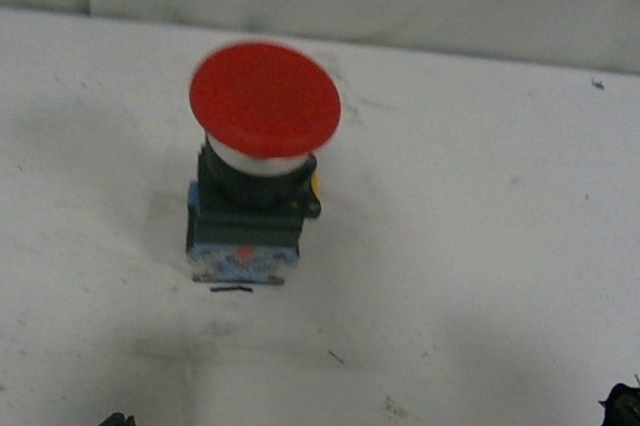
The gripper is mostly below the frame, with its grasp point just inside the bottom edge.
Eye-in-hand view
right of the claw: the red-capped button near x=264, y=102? no
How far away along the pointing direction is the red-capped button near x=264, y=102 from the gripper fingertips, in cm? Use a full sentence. The along-axis distance from the fingertips to the red-capped button near x=264, y=102 works out to 7.1 cm.
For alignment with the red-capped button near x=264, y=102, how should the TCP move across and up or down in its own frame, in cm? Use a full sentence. The alignment correction needed for the red-capped button near x=264, y=102 in the end effector's frame is 1.6 cm to the left and 3.7 cm up.
